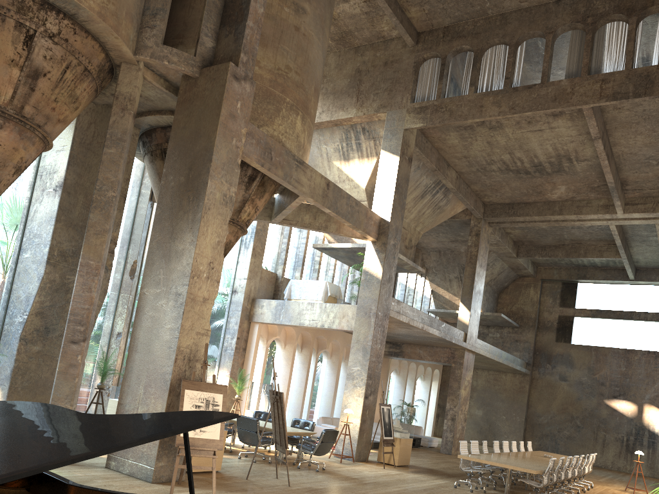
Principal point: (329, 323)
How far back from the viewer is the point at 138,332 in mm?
8808

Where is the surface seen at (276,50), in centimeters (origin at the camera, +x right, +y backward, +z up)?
(-106, -1128, 545)

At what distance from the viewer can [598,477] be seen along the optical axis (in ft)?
67.7

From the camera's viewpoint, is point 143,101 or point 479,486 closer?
point 143,101

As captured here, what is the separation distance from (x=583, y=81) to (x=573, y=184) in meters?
6.05

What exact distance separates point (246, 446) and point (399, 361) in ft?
41.7

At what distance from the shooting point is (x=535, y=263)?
28.2 meters

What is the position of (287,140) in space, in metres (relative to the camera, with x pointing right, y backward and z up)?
(-0.85, -11.58, 3.75)

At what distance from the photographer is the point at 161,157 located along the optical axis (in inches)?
455

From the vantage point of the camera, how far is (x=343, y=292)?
849 inches

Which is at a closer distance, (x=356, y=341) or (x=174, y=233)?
(x=174, y=233)

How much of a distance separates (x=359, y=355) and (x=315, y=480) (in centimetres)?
470

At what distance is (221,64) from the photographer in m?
8.89

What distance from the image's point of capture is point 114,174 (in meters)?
8.88

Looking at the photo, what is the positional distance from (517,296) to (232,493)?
78.6 feet

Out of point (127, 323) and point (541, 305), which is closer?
point (127, 323)

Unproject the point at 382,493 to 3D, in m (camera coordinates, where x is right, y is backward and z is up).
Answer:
(0.96, -10.24, -3.08)

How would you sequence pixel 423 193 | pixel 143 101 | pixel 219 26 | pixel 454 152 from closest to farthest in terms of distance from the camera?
pixel 219 26
pixel 143 101
pixel 454 152
pixel 423 193

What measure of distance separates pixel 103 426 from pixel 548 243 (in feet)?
83.1

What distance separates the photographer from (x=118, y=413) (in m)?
8.74

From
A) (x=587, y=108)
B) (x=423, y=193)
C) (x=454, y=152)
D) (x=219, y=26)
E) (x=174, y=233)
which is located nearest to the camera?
(x=174, y=233)

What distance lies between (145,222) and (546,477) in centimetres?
1106

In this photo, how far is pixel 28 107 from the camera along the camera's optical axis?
27.0ft
